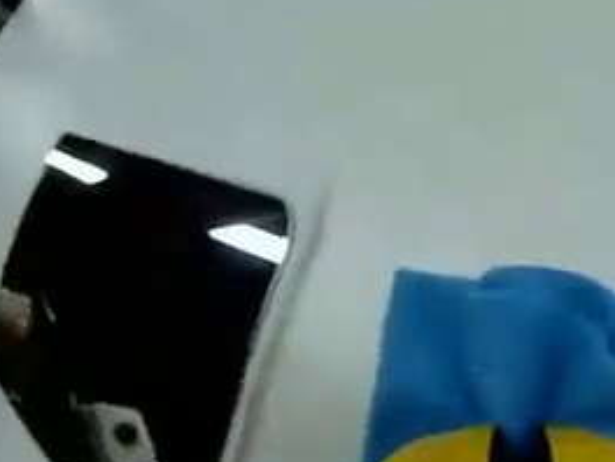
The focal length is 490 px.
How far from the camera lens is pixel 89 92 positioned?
317 millimetres

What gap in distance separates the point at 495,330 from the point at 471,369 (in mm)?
12

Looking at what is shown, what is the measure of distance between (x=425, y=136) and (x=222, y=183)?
0.279 ft

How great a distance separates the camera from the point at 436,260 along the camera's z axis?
0.146 meters

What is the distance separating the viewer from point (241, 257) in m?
0.181

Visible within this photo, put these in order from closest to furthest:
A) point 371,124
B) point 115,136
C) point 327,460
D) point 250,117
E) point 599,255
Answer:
1. point 599,255
2. point 327,460
3. point 371,124
4. point 250,117
5. point 115,136

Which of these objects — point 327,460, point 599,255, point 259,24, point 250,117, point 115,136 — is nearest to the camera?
point 599,255

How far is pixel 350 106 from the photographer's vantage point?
187 mm

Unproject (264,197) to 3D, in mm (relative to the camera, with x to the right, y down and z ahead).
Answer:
(-17, -12, 185)

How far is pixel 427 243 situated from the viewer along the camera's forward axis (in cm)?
15.0

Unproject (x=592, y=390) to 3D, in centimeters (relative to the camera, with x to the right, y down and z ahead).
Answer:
(6.2, 3.8, 9.4)

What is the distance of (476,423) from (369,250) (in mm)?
68

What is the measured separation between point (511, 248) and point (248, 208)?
3.88 inches

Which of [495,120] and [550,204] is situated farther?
[495,120]

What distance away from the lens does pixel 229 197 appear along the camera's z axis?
0.639ft

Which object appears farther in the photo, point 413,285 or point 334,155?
point 334,155

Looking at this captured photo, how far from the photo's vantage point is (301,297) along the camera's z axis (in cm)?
16.7

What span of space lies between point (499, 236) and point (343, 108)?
0.272 feet

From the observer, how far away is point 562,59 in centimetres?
14.9

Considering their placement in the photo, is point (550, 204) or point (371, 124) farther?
point (371, 124)

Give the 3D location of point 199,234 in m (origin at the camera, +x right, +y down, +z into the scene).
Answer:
(-0.045, 0.002, 0.197)

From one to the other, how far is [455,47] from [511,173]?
0.061 meters

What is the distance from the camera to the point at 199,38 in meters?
0.266
